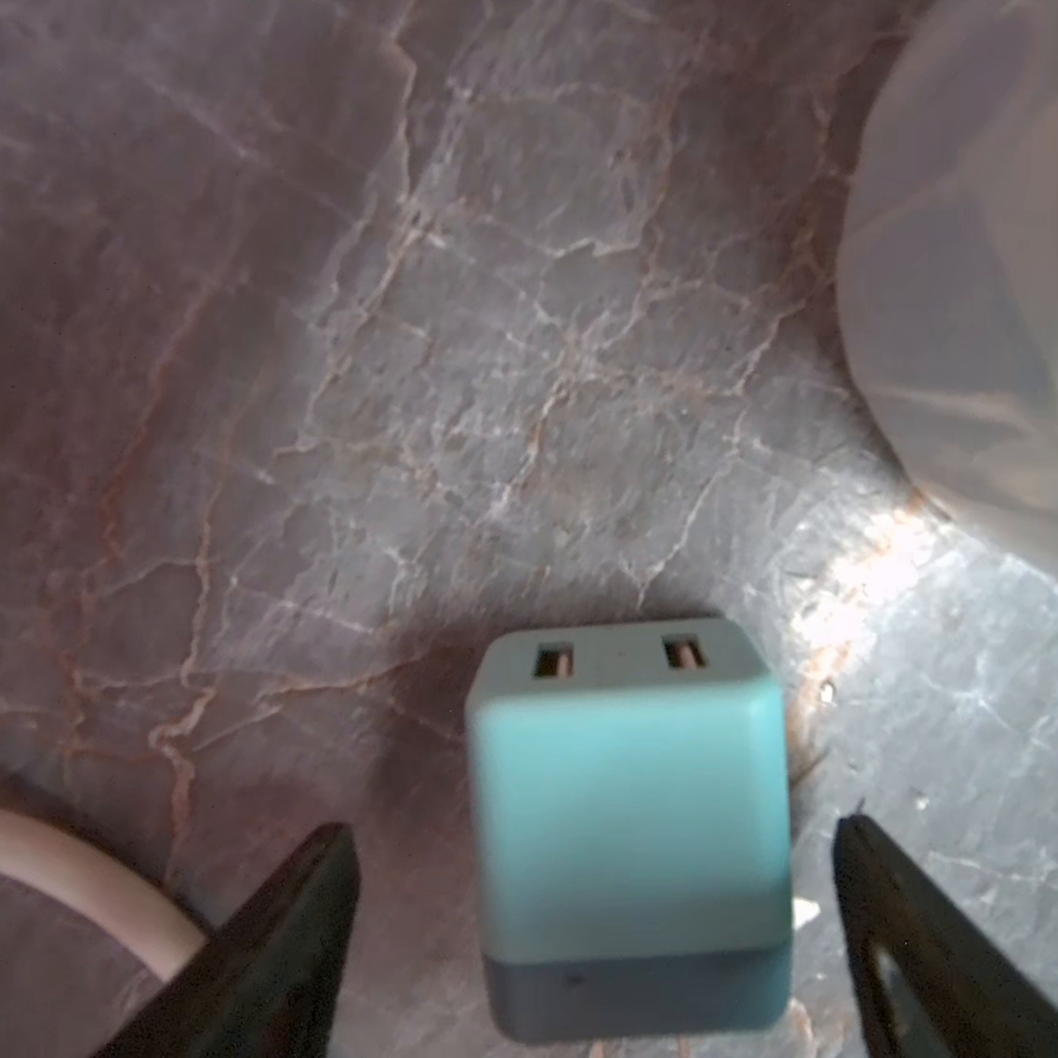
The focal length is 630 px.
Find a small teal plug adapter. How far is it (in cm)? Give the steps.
Location: (628, 726)
Edge pixels: (478, 841), (788, 820)
Span in the image = sqrt((788 - 478)**2 + (841 - 820)**2) = 311 px
True span ~ 3.8 cm
Distance = focal length * true span / span in the image = 630 * 3.8 / 311 = 7.7 cm
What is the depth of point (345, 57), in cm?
8.6
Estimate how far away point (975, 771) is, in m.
0.105
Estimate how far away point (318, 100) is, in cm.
8.7
